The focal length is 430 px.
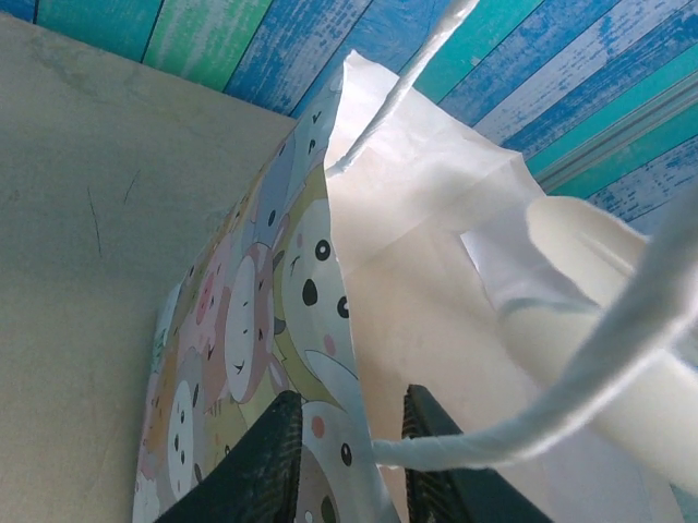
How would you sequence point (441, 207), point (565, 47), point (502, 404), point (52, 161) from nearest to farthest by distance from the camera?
point (502, 404) → point (441, 207) → point (52, 161) → point (565, 47)

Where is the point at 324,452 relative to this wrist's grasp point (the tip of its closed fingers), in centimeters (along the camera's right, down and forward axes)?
(-0.7, 1.0, 0.2)

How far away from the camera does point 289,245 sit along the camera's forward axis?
129 mm

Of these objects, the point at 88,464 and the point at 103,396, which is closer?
the point at 88,464

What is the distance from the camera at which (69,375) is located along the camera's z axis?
0.934 ft

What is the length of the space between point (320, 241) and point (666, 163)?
83.9 cm

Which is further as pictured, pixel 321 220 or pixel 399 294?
pixel 399 294

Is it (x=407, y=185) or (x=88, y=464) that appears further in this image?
(x=88, y=464)

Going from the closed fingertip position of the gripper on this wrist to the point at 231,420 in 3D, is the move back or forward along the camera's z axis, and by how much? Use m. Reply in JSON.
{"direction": "forward", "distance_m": 0.046}

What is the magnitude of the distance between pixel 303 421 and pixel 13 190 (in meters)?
0.33

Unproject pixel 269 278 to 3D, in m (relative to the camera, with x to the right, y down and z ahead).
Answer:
(-0.026, 0.005, 0.137)

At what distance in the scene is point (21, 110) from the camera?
1.133 feet

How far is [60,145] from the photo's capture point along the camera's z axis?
0.35 metres

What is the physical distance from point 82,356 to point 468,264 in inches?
10.52

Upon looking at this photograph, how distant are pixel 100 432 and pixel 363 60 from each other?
28.3 centimetres

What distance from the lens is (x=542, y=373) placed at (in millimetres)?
203

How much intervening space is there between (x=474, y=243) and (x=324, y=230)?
0.479 ft

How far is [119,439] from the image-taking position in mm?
286

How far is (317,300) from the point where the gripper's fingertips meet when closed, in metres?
0.03

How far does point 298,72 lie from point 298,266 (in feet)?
1.55

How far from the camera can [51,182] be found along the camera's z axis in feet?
1.10

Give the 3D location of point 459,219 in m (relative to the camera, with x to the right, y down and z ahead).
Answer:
(0.061, -0.024, 0.241)

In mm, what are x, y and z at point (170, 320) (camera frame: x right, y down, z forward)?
(-122, 40, 286)

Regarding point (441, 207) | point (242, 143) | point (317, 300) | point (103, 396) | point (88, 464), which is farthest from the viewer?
point (242, 143)

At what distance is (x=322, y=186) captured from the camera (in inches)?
4.73

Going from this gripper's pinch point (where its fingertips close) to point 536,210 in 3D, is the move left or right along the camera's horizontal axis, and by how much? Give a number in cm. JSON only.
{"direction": "right", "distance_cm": 9.1}

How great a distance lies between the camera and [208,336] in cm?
18.3
